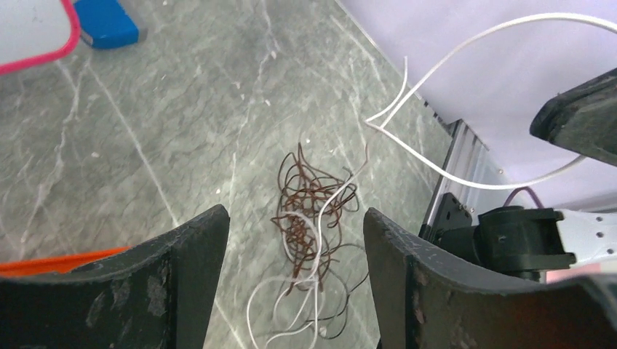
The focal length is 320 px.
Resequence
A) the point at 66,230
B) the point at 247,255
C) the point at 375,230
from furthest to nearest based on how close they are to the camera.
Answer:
the point at 247,255, the point at 66,230, the point at 375,230

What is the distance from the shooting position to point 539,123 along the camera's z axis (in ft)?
0.334

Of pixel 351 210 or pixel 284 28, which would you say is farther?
pixel 284 28

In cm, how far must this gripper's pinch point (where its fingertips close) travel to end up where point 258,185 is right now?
19.4

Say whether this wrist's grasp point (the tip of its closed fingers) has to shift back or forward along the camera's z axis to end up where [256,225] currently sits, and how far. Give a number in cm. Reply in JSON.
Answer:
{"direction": "forward", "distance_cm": 17.2}

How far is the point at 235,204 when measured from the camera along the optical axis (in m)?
0.316

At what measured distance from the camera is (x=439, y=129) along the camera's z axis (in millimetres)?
569

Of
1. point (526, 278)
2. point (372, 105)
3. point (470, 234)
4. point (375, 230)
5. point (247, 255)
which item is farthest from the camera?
point (372, 105)

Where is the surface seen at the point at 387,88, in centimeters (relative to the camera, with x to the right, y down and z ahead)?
(13.2, -14.6, 52.0)

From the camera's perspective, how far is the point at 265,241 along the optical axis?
32.2 cm

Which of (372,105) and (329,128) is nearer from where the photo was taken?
(329,128)

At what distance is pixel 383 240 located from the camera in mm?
112

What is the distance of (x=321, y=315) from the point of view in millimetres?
331

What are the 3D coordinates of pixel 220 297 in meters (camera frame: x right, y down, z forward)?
(-0.078, 0.109, 0.282)

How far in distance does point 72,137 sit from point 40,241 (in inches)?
3.34

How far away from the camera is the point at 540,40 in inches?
18.48

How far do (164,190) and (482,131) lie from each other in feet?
1.946

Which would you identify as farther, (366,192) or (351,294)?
(366,192)

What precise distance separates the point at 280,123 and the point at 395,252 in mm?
299

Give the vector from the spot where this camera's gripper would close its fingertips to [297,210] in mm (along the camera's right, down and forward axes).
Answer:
(-6, 21, 204)

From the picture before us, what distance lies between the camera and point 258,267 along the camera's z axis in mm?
310

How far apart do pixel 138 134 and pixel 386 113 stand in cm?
35.6

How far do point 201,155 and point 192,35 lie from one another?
0.470ft

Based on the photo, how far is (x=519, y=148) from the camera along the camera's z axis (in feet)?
1.995

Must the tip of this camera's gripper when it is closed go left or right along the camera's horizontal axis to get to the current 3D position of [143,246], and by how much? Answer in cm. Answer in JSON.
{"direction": "left", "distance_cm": 4.4}

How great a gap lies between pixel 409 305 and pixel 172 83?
12.41 inches

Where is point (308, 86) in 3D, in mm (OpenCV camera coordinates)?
(1, -121, 422)
